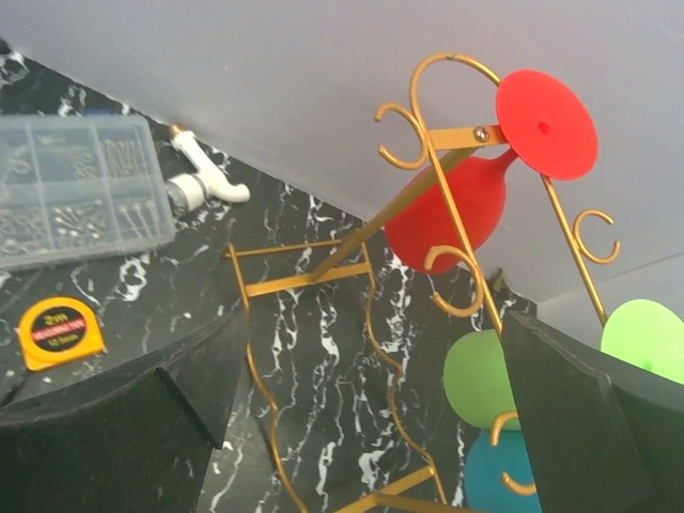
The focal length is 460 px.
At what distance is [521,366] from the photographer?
115 millimetres

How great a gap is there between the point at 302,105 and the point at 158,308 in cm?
24.8

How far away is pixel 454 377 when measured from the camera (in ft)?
1.165

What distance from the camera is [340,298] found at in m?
0.562

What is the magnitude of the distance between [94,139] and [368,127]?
0.867ft

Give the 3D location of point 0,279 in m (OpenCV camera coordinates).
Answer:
(-0.298, 0.020, 0.426)

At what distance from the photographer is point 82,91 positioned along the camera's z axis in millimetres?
510

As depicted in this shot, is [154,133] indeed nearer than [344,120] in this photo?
No

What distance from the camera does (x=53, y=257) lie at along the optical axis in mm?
426

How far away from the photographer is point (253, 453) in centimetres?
46.6

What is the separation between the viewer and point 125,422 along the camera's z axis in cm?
7.8

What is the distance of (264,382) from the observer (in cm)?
49.2

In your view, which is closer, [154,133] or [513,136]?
[513,136]

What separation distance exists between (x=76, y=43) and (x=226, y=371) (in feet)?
1.555

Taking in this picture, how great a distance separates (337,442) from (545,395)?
1.448 ft

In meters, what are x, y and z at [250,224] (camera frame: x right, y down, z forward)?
(-0.104, -0.036, 0.543)

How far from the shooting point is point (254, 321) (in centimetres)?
50.9

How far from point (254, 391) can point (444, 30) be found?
1.253ft

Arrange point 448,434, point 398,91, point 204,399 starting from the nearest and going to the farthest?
point 204,399 < point 398,91 < point 448,434

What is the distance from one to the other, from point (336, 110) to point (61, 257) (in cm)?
28.5

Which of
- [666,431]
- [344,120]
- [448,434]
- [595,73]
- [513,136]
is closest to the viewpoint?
[666,431]

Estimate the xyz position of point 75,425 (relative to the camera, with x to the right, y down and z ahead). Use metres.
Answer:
(-0.036, 0.023, 0.066)

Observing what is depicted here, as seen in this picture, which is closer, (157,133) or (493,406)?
(493,406)
